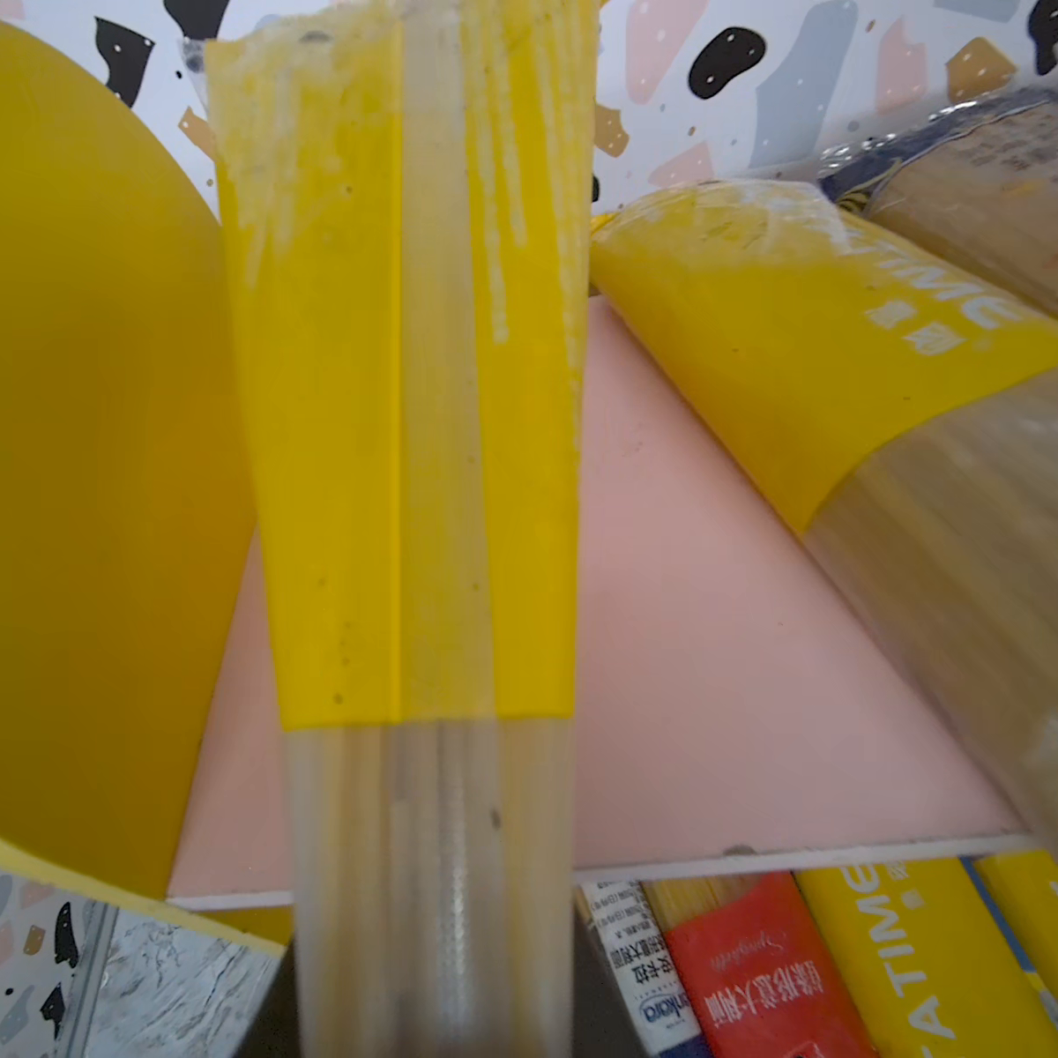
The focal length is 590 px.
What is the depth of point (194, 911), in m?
0.145
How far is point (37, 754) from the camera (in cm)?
11.9
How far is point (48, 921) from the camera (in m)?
0.564
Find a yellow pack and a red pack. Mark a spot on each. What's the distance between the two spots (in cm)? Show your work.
Yellow pack: pixel (931, 972), depth: about 27.2 cm
Red pack: pixel (772, 1004), depth: about 27.0 cm
Gap in the image plane: about 7.5 cm
Depth gap = 27.2 - 27.0 = 0.2 cm
Total distance = sqrt(gap in the image plane^2 + depth gap^2) = sqrt(7.5^2 + 0.2^2) = 7.5 cm
